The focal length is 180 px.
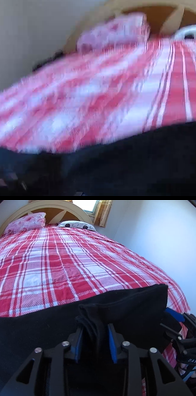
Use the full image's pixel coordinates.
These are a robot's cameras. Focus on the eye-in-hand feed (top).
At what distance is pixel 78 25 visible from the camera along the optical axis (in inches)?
76.53

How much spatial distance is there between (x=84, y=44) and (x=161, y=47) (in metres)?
0.660

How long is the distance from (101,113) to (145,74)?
24.7 cm

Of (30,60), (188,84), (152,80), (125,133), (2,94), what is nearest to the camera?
(125,133)

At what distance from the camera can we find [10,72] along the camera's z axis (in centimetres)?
188.4

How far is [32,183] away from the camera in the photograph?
0.151 metres

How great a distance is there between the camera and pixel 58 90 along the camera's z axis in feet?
1.811

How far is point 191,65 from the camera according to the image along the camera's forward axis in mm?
561

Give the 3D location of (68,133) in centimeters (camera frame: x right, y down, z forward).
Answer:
(-5.1, 5.8, 31.0)

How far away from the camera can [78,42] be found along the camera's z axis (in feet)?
5.104

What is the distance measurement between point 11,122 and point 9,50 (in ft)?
5.793

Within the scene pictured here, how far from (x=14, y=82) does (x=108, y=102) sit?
1.856 meters

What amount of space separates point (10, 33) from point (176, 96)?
2128 mm

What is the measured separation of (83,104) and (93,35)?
1.134m

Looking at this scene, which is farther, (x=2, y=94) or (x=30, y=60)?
(x=30, y=60)

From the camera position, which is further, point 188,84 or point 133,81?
point 133,81

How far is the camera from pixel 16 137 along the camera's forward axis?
356 millimetres

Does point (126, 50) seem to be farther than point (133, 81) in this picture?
Yes

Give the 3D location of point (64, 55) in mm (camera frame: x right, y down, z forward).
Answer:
(-405, -498, 2079)

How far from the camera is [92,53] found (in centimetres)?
130.6

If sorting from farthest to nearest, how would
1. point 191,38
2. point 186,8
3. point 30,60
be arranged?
point 30,60 > point 186,8 > point 191,38

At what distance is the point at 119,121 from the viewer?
28.6 centimetres

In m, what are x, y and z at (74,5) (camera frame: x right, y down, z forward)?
(-0.328, -1.075, 1.917)
